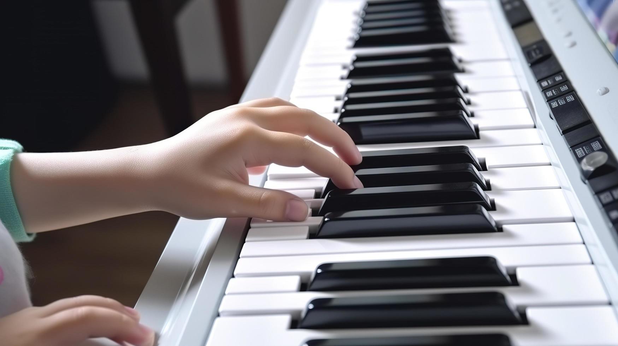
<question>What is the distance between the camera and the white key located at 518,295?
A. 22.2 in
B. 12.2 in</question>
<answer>B</answer>
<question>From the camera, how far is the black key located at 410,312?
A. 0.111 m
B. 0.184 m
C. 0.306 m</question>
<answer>C</answer>
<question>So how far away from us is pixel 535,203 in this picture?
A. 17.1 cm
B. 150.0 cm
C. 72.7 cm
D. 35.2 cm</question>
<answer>D</answer>
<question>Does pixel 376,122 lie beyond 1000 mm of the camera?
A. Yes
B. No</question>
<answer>B</answer>
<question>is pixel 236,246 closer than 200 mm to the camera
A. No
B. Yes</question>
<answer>A</answer>
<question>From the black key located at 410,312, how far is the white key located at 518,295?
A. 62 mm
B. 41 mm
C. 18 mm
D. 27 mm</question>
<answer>B</answer>
